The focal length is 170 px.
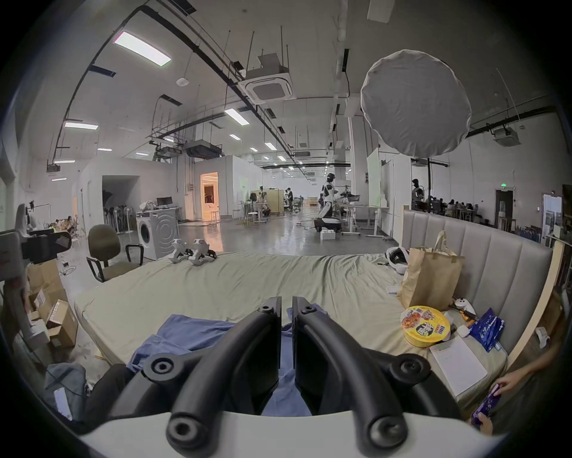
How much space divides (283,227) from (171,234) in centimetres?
339.1

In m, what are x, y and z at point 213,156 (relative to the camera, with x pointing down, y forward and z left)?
(-3.347, 6.834, 3.331)

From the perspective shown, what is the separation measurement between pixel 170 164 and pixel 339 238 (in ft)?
25.976

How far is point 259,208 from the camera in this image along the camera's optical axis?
6.509m

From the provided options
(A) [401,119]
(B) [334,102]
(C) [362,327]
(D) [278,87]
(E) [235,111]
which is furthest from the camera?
(B) [334,102]

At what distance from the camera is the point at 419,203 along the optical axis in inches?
117.85

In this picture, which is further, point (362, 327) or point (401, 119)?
point (401, 119)

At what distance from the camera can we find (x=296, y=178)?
7347mm

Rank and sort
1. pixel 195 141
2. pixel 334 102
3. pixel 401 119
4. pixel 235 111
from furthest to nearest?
pixel 195 141 > pixel 334 102 > pixel 235 111 > pixel 401 119

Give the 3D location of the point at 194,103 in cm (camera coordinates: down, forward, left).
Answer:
(-495.0, 483.1, 358.7)

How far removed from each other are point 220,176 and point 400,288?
7.861m

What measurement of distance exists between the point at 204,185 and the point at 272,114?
457.0cm

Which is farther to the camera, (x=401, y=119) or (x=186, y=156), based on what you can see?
(x=186, y=156)

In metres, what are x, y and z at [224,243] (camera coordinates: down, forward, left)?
(0.316, 3.664, 1.385)

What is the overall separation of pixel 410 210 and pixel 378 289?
27.08 inches

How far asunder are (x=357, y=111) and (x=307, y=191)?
3965 millimetres

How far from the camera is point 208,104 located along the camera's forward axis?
498.3 cm

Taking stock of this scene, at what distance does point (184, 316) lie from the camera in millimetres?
527

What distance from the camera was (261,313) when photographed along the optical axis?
8.1 cm

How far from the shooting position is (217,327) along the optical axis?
19.22 inches

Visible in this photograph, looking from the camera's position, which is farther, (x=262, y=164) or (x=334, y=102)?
(x=262, y=164)

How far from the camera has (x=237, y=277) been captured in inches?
35.48

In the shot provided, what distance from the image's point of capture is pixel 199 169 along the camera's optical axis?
7.144 meters
